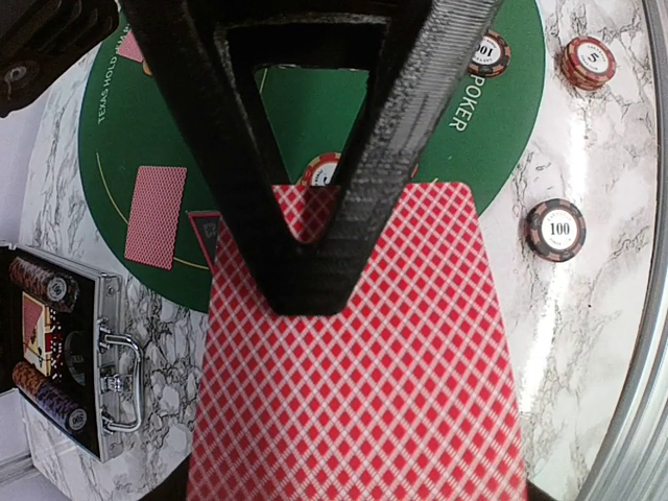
Input: Identify the one closer to the camera: the point at [110, 387] or the point at [614, 46].
Output: the point at [614, 46]
Input: What's the distance from my viewpoint to the point at [122, 264], in inches?
Output: 11.5 in
Input: what is distance of the point at [572, 333] to the camera
In inches, please.
Output: 8.0 in
Input: How far into the scene is the point at [569, 51], counting from the camera, in inches?
Output: 7.3 in
Input: Would you say the point at [438, 462] sits under 1 in away from the camera? (yes/no)
Output: no
